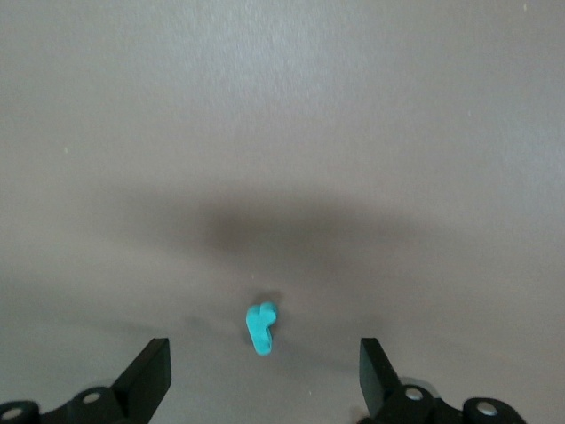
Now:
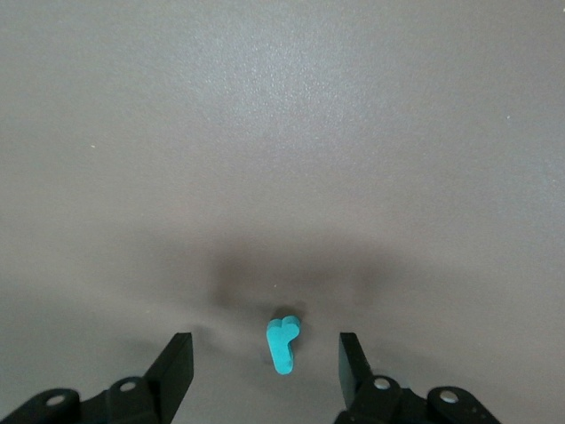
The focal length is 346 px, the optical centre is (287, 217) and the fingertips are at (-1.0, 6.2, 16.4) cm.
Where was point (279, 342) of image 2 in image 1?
[258, 328]
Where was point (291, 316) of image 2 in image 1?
[269, 301]
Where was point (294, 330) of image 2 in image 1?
[272, 316]
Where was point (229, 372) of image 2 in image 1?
[211, 351]
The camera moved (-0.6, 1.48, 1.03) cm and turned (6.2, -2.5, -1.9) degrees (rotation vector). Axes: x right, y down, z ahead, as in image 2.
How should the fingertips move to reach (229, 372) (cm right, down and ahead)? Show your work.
In image 1: (211, 351)
Lens distortion: small
Corrected for the turn = (211, 351) rotated by (-6.2, 2.5, 1.9) degrees = (218, 392)
Shift in y = 392 - 372 = 20 px
Pixels from centre = 392 - 217 = 175 px
Depth = (focal length * move down - pixels from centre * move ahead) / shift = (346 * 1.48 - 175 * 1.03) / 20 = (512.08 - 180.25) / 20 = 331.83 / 20 = 16.6 cm
Right of the camera = (x - centre x) * depth / focal length = (229 - 287) * 16.6 / 346 = -2.8 cm
Down from the camera = (y - centre y) * depth / focal length = (372 - 217) * 16.6 / 346 = 7.4 cm
From the fingertips = (right, down, depth) - fingertips = (-2.8, 7.4, 16.6) - (-1.0, 6.2, 16.4) = (-1.8, 1.2, 0.2) cm
If I closed now, would that point be between the fingertips? maybe
